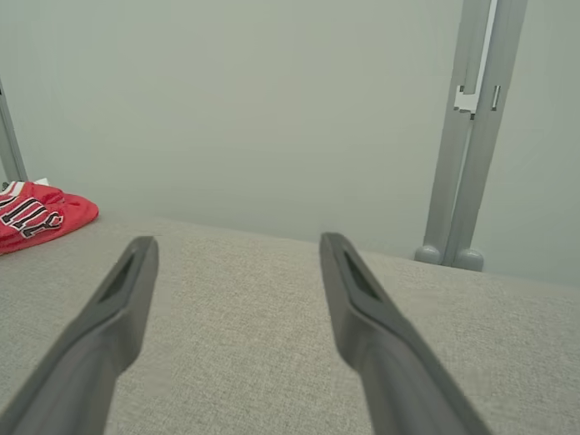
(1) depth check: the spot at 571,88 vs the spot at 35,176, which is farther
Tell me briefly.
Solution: The spot at 35,176 is the more distant one.
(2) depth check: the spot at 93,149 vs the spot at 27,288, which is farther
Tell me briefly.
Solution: The spot at 93,149 is the more distant one.
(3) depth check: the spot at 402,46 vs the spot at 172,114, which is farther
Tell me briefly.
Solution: The spot at 172,114 is the more distant one.
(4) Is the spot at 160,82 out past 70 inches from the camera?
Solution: no
